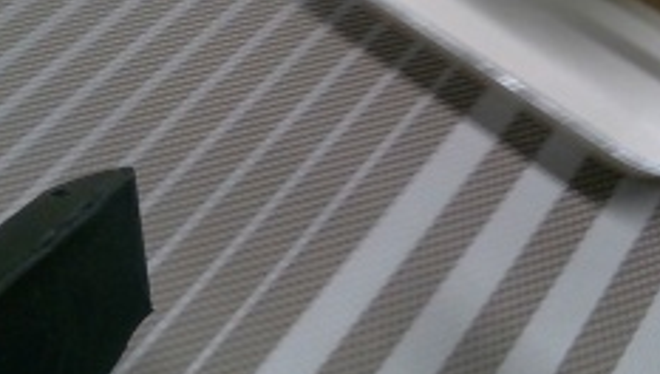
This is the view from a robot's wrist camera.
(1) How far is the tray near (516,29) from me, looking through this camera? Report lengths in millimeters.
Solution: Roughly 182 millimeters from the viewpoint.
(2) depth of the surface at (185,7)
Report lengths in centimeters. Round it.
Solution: It's 19 centimeters away.
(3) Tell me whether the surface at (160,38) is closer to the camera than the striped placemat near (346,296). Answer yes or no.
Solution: No.
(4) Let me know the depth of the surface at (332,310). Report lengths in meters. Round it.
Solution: Estimated at 0.15 meters.
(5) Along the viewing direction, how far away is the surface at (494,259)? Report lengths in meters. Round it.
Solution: 0.16 meters, roughly.
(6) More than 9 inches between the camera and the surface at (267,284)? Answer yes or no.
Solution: No.
